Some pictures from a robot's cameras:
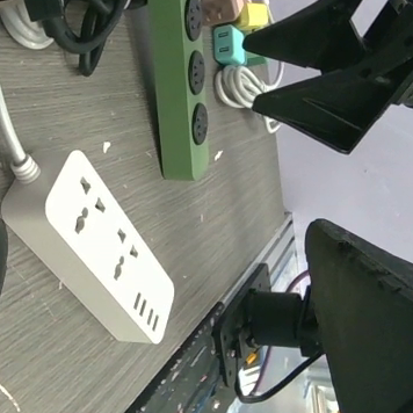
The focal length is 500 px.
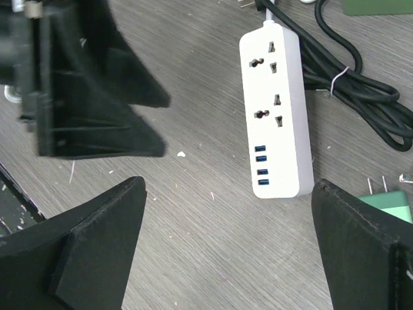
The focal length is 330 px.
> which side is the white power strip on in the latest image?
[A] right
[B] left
[A] right
